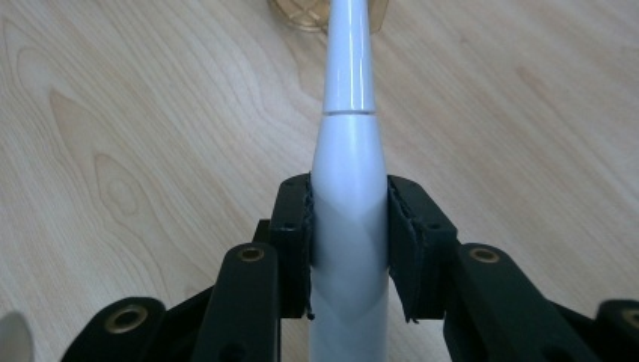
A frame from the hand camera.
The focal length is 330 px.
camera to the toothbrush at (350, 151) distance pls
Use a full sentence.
The distance between the lens and the toothbrush at (350, 151) is 9 centimeters.
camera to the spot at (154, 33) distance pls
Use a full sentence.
The distance between the lens and the spot at (154, 33) is 21 centimeters.
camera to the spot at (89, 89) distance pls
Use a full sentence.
The distance between the lens and the spot at (89, 89) is 20 centimeters.
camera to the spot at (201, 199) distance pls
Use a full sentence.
The distance between the lens and the spot at (201, 199) is 18 centimeters.
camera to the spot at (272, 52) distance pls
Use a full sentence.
The distance between the lens and the spot at (272, 52) is 20 centimeters.
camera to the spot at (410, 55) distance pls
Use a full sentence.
The distance between the lens and the spot at (410, 55) is 20 centimeters.
